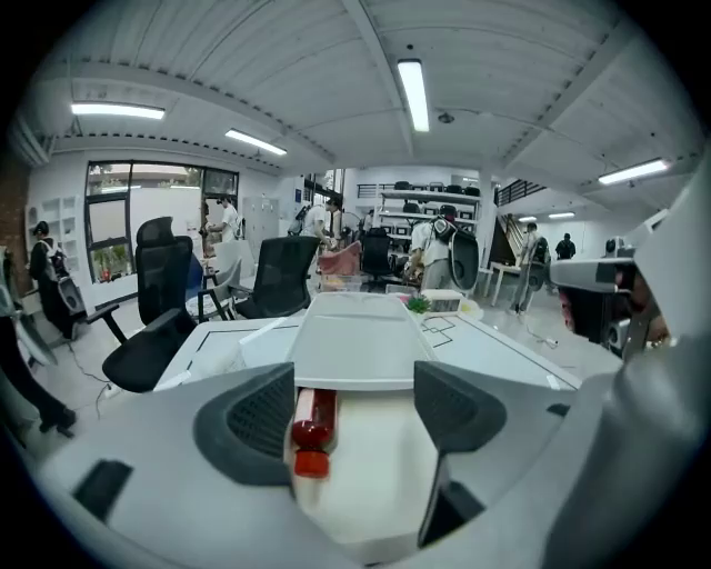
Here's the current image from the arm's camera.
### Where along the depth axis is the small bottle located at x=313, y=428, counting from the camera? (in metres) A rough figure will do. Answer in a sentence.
Seen from the camera, the small bottle located at x=313, y=428 lies at a depth of 0.13 metres.

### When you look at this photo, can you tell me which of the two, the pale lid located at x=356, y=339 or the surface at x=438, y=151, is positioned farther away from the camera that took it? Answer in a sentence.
In terms of distance to the camera, between the pale lid located at x=356, y=339 and the surface at x=438, y=151 the larger belongs to the surface at x=438, y=151.

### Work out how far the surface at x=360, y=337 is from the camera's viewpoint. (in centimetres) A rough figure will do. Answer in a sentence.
Measured from the camera, the surface at x=360, y=337 is 25 centimetres away.

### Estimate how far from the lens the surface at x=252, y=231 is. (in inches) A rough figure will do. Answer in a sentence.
The surface at x=252, y=231 has a depth from the camera of 135 inches.

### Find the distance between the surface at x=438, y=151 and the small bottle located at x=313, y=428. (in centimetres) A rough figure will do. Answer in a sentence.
The surface at x=438, y=151 and the small bottle located at x=313, y=428 sit about 401 centimetres from each other.

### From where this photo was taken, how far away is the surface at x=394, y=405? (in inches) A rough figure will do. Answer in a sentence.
The surface at x=394, y=405 lies at roughly 8 inches from the camera.

